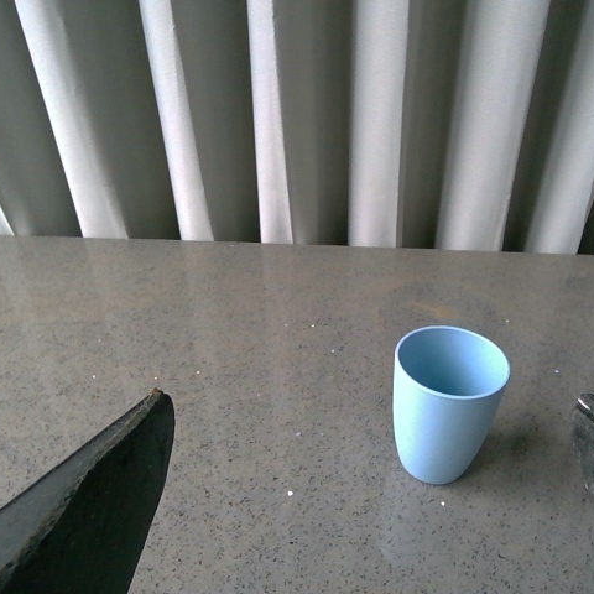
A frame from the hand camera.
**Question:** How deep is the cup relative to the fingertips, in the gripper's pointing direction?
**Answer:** About 9.0 inches.

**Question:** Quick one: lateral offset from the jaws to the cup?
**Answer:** I'd say 3.6 inches right.

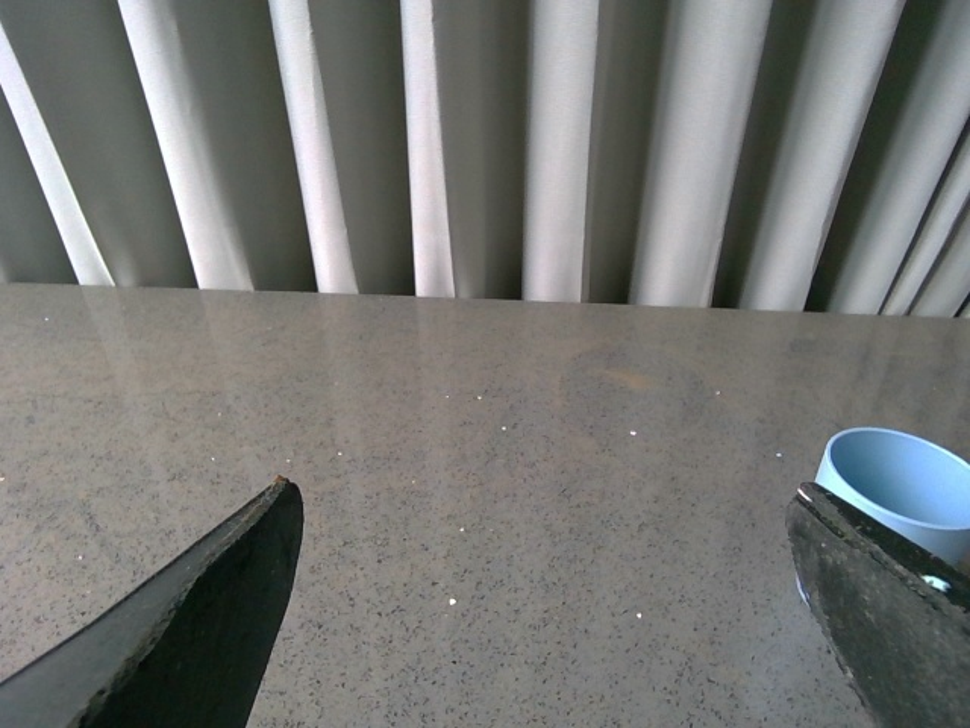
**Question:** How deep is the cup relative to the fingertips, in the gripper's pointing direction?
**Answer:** About 7.4 inches.

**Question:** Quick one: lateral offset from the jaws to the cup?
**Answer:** I'd say 9.1 inches right.

